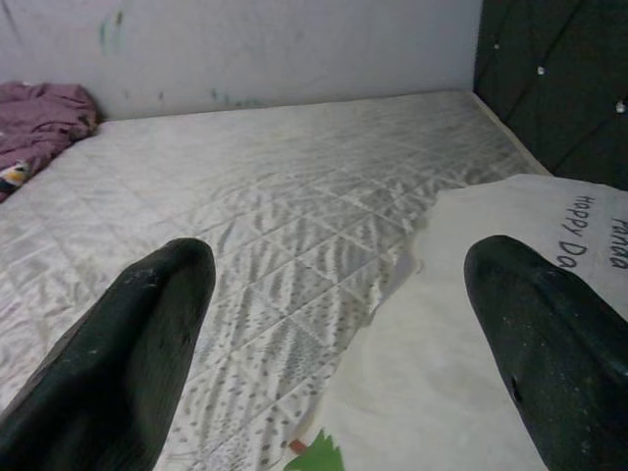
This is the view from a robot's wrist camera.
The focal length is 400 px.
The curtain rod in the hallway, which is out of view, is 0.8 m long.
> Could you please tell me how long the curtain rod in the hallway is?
The curtain rod in the hallway is 0.8 m long.
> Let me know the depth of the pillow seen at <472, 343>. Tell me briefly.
From where the picture was taken, the pillow seen at <472, 343> is about 311mm away.
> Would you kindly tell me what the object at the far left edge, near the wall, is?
It is a crumpled piece of purple fabric, such as a blanket or cloth.
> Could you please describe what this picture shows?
Two dark gripper fingers reach over a bed with a pale quilted cover, with a whitish printed pillow on the right, a crumpled purple cloth on the left, a dark tufted panel at the upper right and a pale wall behind.
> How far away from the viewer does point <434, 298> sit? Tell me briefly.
The z-distance from the camera to point <434, 298> is 370mm.
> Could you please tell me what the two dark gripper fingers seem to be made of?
They seem to be made of a dark, rubbery or plastic material.
